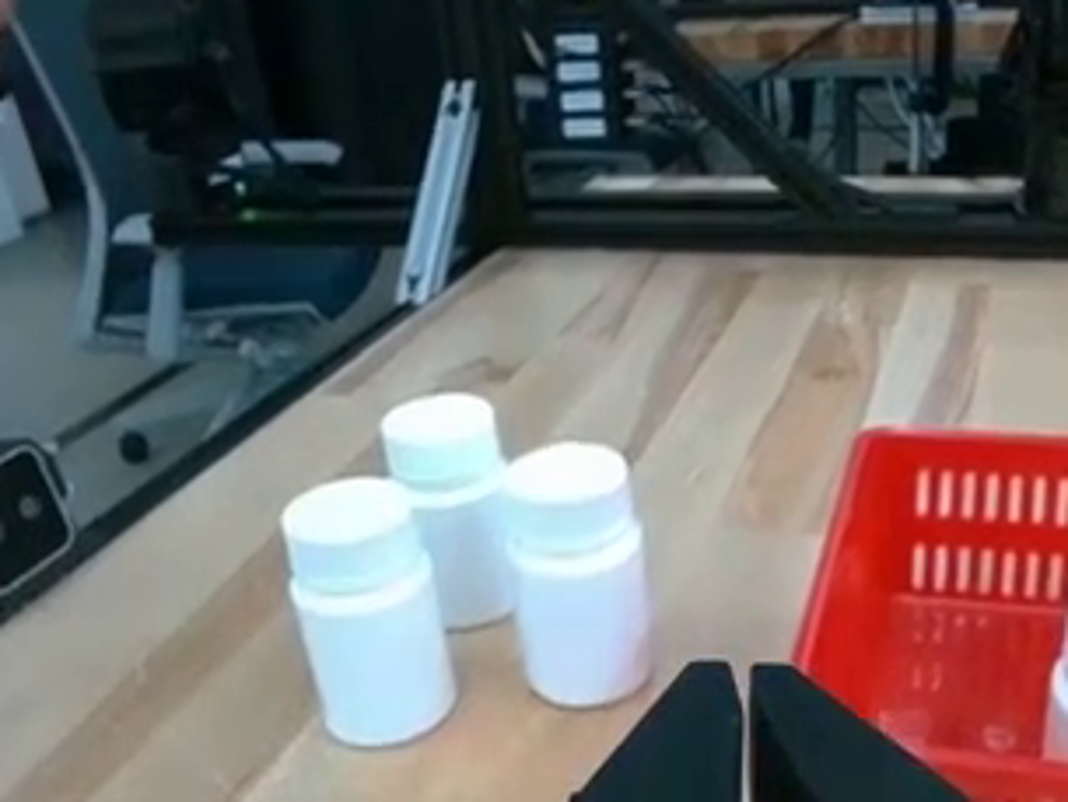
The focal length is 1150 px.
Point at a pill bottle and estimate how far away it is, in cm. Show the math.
Pixel: (572, 516)
Endpoints: (565, 442), (591, 704)
Size in pixels = sqrt((591 - 565)^2 + (704 - 442)^2) = 263 px
Actual size: about 7.8 cm
Depth = focal length * actual size / size in pixels = 1150 * 7.8 / 263 = 34.1 cm
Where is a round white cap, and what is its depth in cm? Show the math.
Pixel: (348, 523)
Endpoints: (290, 554), (410, 517)
Size in pixels = sqrt((410 - 290)^2 + (554 - 517)^2) = 126 px
Actual size: about 3.3 cm
Depth = focal length * actual size / size in pixels = 1150 * 3.3 / 126 = 30.1 cm
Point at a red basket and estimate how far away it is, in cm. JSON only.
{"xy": [978, 516], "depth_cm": 35.7}
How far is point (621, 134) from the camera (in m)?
1.833
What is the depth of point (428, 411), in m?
0.369
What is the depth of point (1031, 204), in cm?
67.0
